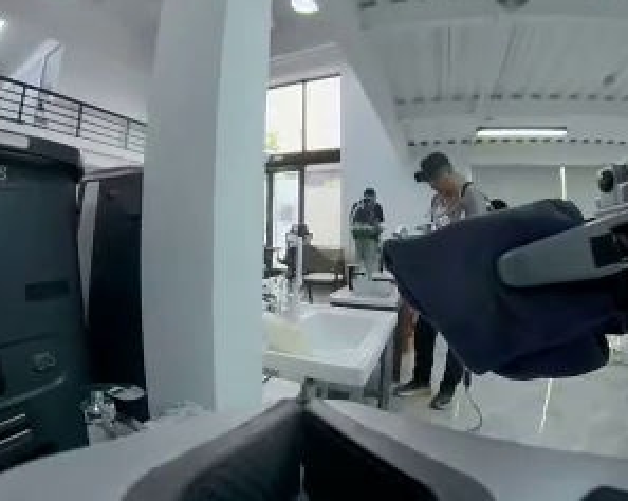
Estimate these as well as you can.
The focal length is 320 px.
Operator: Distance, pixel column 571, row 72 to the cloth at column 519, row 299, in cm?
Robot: around 390.5 centimetres
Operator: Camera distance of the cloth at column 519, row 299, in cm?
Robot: around 18.7 centimetres
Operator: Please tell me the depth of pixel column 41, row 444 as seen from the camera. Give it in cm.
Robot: around 50.3 centimetres
